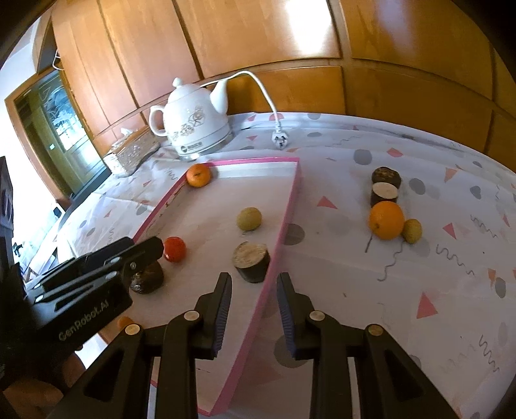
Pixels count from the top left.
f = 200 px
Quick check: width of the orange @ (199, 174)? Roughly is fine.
2 inches
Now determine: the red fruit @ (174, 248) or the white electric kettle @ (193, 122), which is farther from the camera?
the white electric kettle
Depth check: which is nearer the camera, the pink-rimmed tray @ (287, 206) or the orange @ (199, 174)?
the pink-rimmed tray
